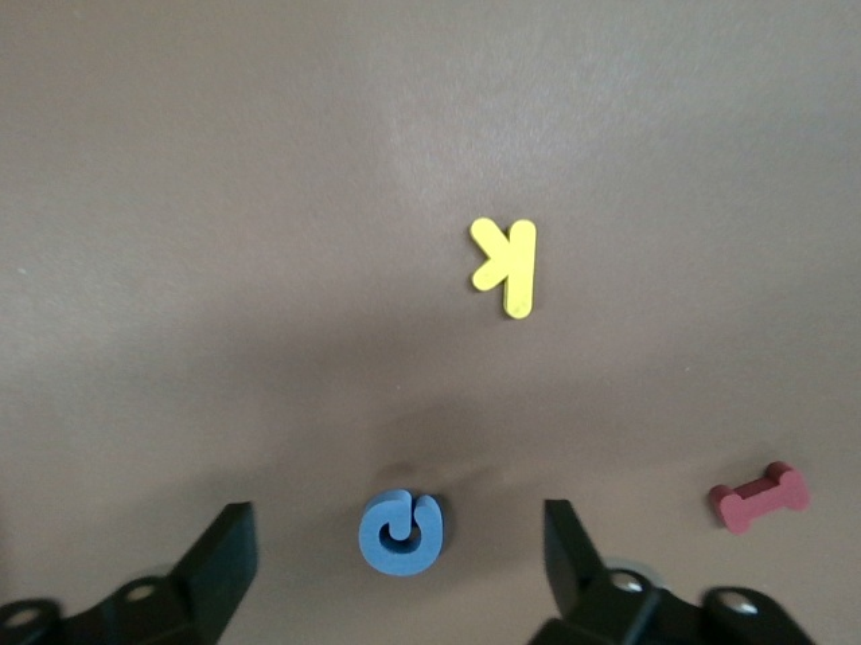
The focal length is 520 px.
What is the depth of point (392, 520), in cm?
19.2
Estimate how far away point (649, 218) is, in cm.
18.2
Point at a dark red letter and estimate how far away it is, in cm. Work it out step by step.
Location: (760, 496)
Opposite edges: (716, 515), (804, 480)
Span in the image = √((804 - 716)² + (515 - 480)²) = 95 px
Physical span ≈ 3.5 cm
Distance from the camera = focal length × physical span / span in the image = 520 × 3.5 / 95 = 19.2 cm
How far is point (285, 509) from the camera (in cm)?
19.9
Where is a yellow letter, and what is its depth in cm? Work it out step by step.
Location: (507, 264)
Opposite edges: (476, 268), (534, 268)
Span in the image = 534 - 476 = 58 px
Physical span ≈ 2.0 cm
Distance from the camera = focal length × physical span / span in the image = 520 × 2.0 / 58 = 17.9 cm
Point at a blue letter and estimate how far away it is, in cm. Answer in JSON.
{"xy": [400, 539], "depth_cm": 20.1}
